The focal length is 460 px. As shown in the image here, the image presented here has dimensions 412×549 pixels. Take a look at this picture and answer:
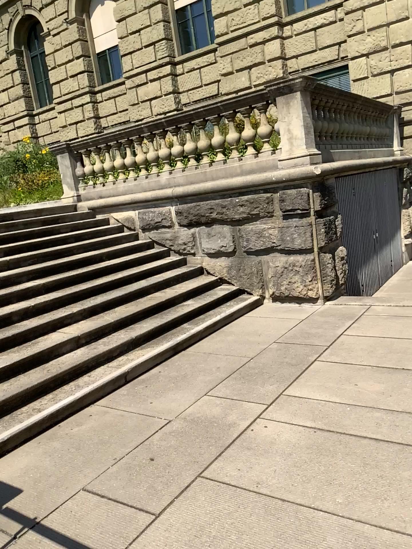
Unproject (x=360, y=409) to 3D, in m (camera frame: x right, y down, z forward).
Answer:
(1.09, 0.99, 3.20)

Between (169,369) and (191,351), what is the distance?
1.50 ft

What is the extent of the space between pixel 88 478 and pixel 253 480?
1.02 meters

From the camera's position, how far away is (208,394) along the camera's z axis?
12.3 feet

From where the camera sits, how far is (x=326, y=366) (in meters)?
4.02

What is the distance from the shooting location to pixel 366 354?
13.8ft

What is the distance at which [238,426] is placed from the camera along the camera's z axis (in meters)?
3.17

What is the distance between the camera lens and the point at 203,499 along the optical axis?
7.99 feet

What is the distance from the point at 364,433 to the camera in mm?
2885

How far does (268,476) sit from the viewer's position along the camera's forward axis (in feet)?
8.41

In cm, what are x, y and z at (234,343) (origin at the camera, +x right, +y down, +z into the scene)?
(31, 81, 498)

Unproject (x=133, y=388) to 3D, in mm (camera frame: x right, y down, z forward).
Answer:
(-636, 1058, 4039)

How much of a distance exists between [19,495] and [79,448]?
507mm

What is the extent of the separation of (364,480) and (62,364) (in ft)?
9.42

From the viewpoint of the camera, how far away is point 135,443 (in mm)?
3119

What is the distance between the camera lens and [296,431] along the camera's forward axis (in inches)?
119
